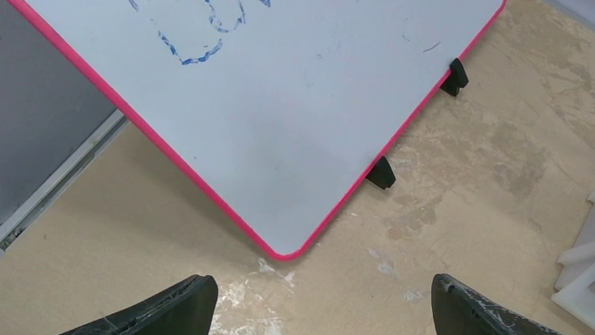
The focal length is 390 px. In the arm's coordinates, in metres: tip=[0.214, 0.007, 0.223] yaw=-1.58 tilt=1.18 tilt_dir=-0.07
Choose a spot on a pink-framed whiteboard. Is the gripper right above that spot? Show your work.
Pink-framed whiteboard: at (273, 88)
Spot straight below the gripper: (294, 326)
Offset right in the image ≈ -0.030 m
Offset up in the image ≈ 0.164 m
Image right, in the arm's axes = (cos(yaw), sin(yaw)) = (cos(-1.58), sin(-1.58)) = (-0.009, -1.000)
Image up, in the arm's axes = (-sin(yaw), cos(yaw)) = (1.000, -0.009)
Move = offset right * image right + offset up * image up = -0.030 * (-0.009, -1.000) + 0.164 * (1.000, -0.009) = (0.164, 0.029) m
Target = tip + move = (0.214, 0.007) + (0.164, 0.029) = (0.378, 0.036) m
Length of the move = sqrt(0.164^2 + 0.029^2) = 0.167 m
Lined up (within 0.02 m)? 0.167 >= 0.02, so no
